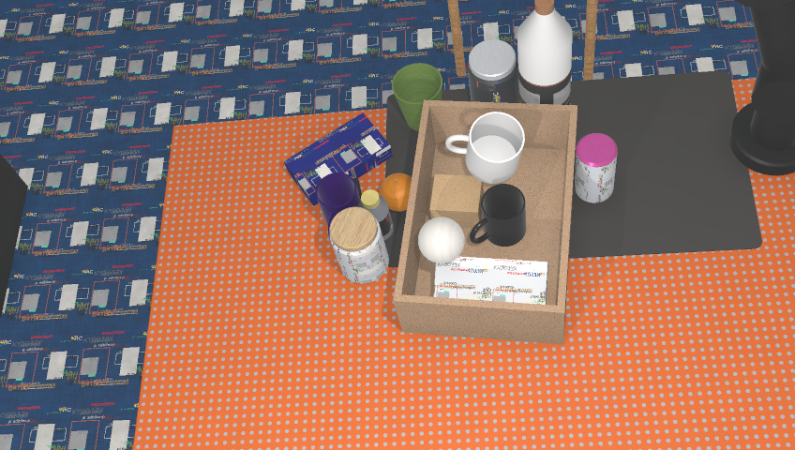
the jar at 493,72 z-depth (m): 1.72
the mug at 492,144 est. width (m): 0.11
